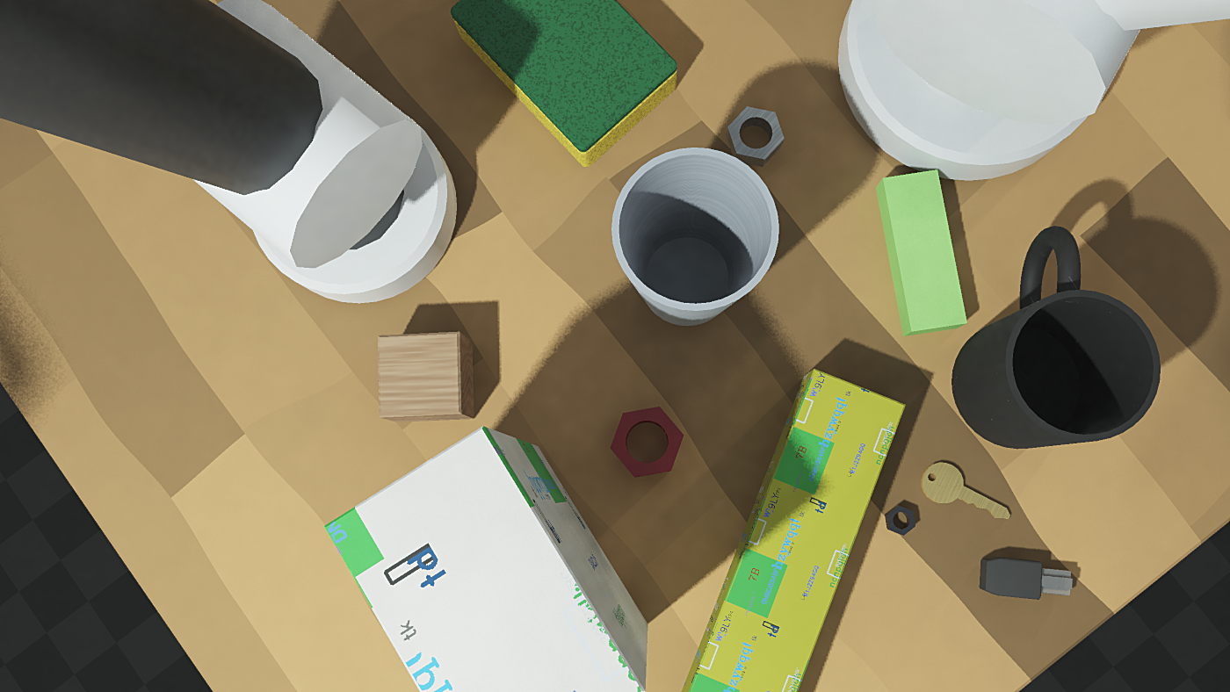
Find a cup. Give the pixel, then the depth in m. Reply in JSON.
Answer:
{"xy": [694, 233], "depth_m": 0.560}

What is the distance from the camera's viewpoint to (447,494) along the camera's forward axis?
0.375 metres

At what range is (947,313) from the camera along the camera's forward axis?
54.4cm

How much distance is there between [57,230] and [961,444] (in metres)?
0.485

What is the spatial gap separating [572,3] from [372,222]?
0.538 ft

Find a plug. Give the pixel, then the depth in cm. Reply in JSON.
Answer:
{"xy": [1022, 578], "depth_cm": 53.1}

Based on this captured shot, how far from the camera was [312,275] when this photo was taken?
0.540 m

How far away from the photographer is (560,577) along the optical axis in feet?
1.214

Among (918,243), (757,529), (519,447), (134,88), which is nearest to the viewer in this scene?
(134,88)

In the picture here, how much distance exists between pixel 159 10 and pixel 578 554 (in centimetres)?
24.0

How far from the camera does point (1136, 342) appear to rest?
0.481m

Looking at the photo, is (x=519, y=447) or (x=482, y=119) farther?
(x=482, y=119)

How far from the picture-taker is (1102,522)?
0.546 meters

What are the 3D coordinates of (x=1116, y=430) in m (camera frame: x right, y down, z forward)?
(0.213, 0.036, 0.467)

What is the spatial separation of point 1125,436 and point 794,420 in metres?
0.174

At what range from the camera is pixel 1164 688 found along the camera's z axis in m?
1.238

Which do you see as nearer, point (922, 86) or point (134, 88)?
point (134, 88)

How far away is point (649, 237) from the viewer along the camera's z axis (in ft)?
1.767

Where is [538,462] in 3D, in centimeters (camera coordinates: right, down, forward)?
(-3.5, 5.3, 50.2)
